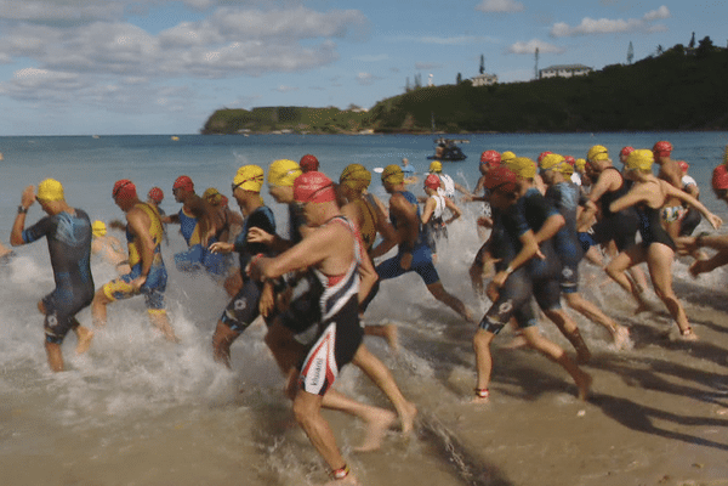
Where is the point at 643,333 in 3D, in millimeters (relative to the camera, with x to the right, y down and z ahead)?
(2930, 947, 6059)

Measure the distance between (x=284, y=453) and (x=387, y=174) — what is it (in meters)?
2.73

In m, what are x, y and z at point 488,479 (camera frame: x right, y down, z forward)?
(0.74, 1.41, 3.45)

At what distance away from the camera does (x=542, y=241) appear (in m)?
4.34

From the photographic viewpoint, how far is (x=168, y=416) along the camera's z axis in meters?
4.49

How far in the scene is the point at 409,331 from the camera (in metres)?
6.52

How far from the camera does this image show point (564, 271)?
5145 millimetres

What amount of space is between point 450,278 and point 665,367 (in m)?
4.09

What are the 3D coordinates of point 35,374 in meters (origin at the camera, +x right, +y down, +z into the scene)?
(-3.03, 1.21, 5.33)

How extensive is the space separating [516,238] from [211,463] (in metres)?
2.62

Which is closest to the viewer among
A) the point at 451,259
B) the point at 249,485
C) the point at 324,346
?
the point at 324,346

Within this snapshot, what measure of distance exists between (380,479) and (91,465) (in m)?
1.91

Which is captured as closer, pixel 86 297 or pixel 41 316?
pixel 86 297

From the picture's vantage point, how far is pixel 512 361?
17.7 ft

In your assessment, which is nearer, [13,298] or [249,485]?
[249,485]

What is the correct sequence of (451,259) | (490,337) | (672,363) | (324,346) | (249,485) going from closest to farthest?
1. (324,346)
2. (249,485)
3. (490,337)
4. (672,363)
5. (451,259)

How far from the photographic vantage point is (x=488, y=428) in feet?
13.3

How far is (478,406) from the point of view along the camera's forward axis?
441 cm

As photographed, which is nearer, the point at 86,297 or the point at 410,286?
the point at 86,297

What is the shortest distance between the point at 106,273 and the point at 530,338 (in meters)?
7.51

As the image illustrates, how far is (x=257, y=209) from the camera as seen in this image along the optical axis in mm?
4234

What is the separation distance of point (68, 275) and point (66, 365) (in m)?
1.22

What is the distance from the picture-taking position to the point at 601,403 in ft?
14.3
